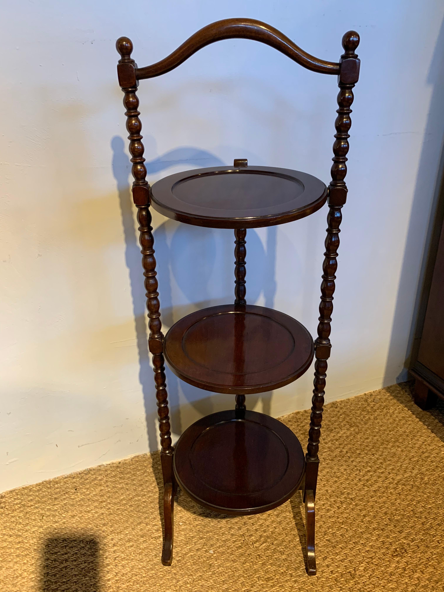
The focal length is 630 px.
| depth at the curved wooden handle near (x=237, y=32) | 815 millimetres. |
| the curved wooden handle near (x=237, y=32) / the point at (x=218, y=471) distance | 708 millimetres. |
| the curved foot near (x=310, y=533) observed depth | 1113 millimetres. |
| measured depth of the turned spindle post near (x=148, y=271) | 953 millimetres. |
| measured depth of the point at (x=335, y=480) | 1268 millimetres. |
